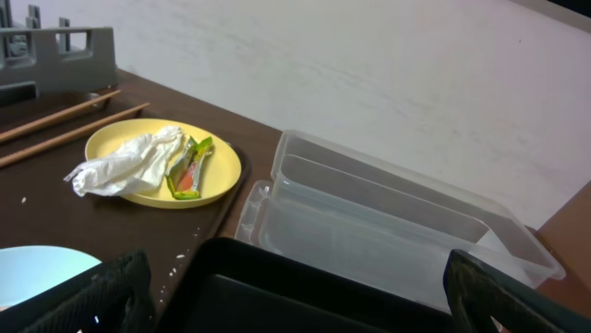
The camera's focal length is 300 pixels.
### Could you figure out which of the surface at column 349, row 43 and the surface at column 65, row 196 is farther away?
The surface at column 349, row 43 is more distant.

### Is it the surface at column 353, row 191 or the surface at column 589, row 245 that's farther from the camera?
The surface at column 589, row 245 lies farther out.

### So how far away from us is the surface at column 73, row 80 in this picture, in metres? No need to be exact.
The camera is 0.45 metres from the surface at column 73, row 80.

### need distance the surface at column 589, row 245 to the surface at column 65, row 196
(Unit: metres) No need to be exact.
I'd say 0.83 metres.

